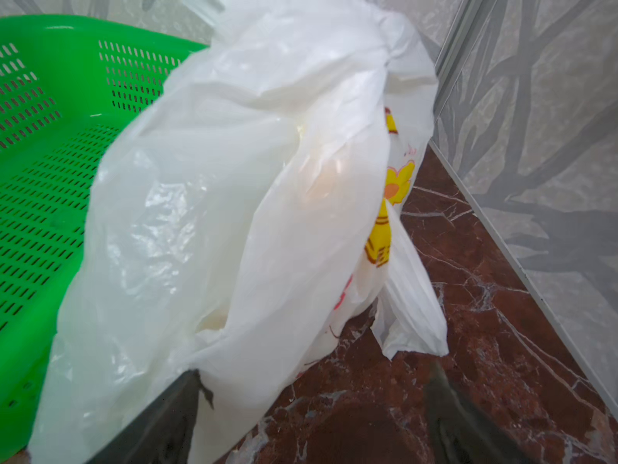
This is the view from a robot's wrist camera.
Say the depth of pixel x=142, y=199. I need it in meters. Leave out the unit.
0.094
How far apart are pixel x=428, y=215 and pixel x=383, y=164 in real space, point to point (meters)? Leave out the unit.
0.270
Camera-to-pixel x=540, y=144 range (meters)? Leave out the unit.
0.325
Could you check which is nearer to the camera, pixel x=58, y=38 or pixel x=602, y=431?
pixel x=602, y=431
Figure out whether pixel x=428, y=215 or pixel x=383, y=164 is nearer the camera.
pixel x=383, y=164
